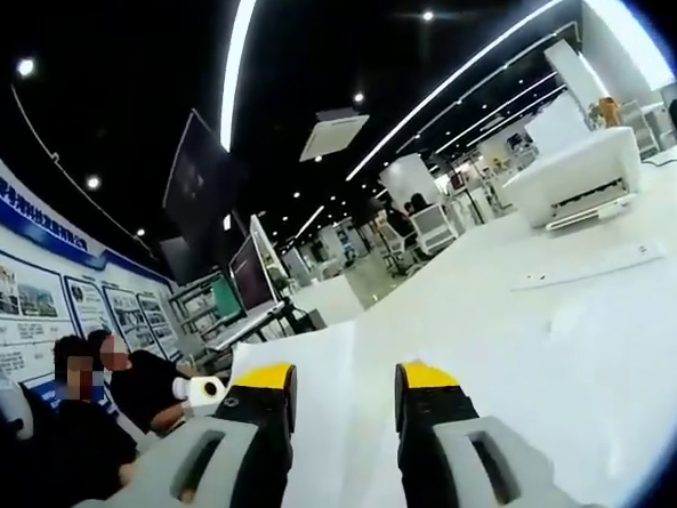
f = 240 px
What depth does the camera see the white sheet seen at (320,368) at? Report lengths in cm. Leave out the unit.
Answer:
26.5
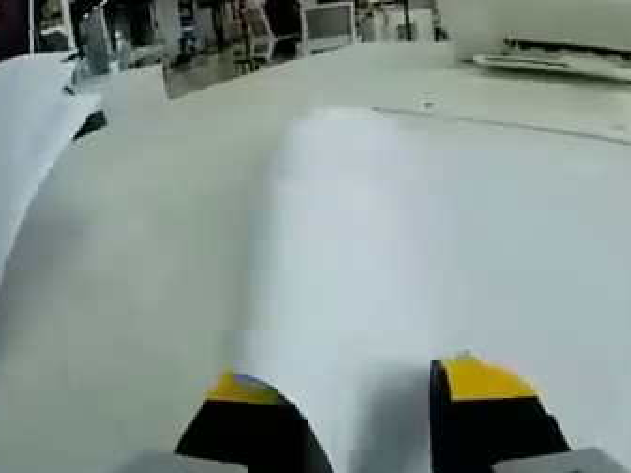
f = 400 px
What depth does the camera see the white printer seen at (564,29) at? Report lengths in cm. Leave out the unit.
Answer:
45.5
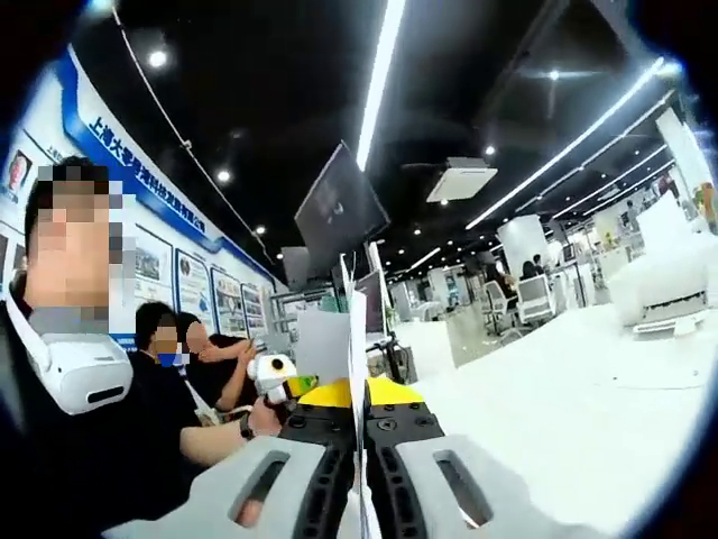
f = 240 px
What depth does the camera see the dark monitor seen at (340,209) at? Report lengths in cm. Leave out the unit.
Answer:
88.4
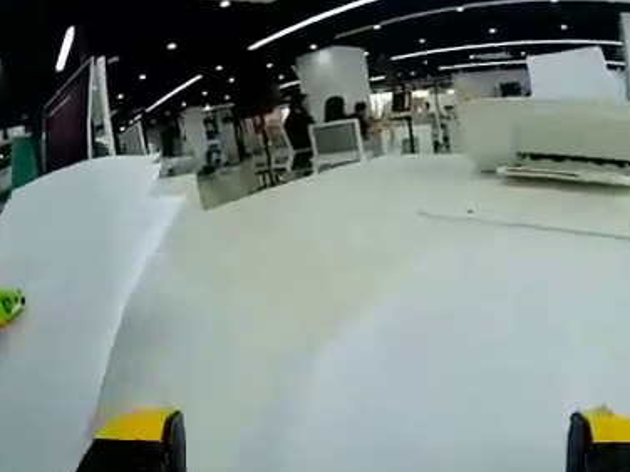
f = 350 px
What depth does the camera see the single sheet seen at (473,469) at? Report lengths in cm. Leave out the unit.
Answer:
10.1
